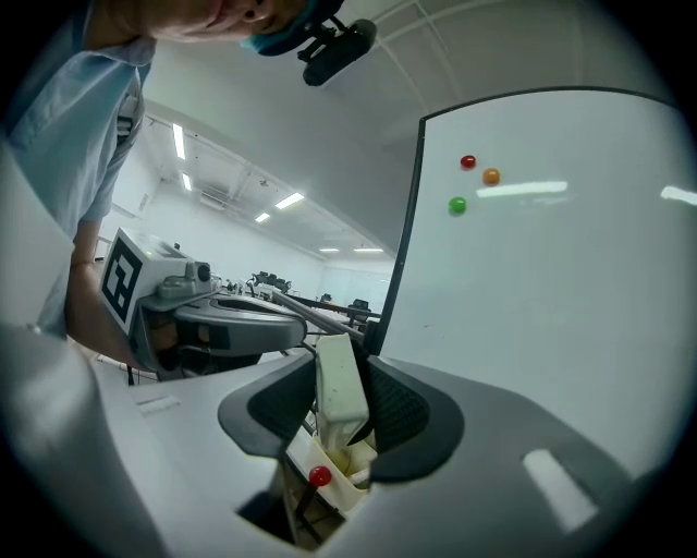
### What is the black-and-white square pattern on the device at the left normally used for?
It is a marker that lets a camera identify and track the device's position.

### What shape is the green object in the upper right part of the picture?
Round

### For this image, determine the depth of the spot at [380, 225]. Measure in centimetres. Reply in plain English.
245 centimetres, roughly.

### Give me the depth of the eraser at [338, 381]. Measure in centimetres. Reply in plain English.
8 centimetres from the camera.

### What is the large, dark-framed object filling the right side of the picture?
A whiteboard

